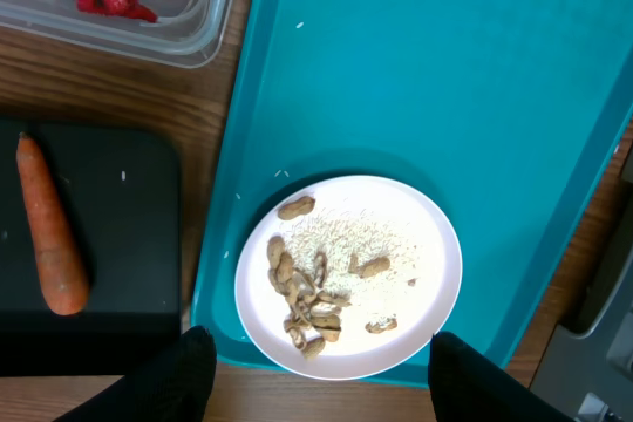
[request] if the gripper stays where it is, does the white bowl at [365, 353] have to go left to line up with it? Return a boolean.
[reply] true
[request] With this view, which vertical direction should the gripper go to avoid bumping into the white bowl at [365, 353]?
[reply] up
[request] To head to the white bowl at [365, 353], should the carrot move down or up in the image?
[reply] down
[request] To end up at the white bowl at [365, 353], should the carrot be nudged left or right?
[reply] right
[request] which direction does the carrot need to be dragged to reach the grey dish rack at [618, 369], right or left?
[reply] right
[request] Does a 12 centimetres forward stroke of the gripper leave the fingertips short of the white bowl at [365, 353]? Return a boolean.
[reply] true
[request] Moving the carrot toward the grey dish rack at [618, 369]: up or down, as seen in the picture?
[reply] down
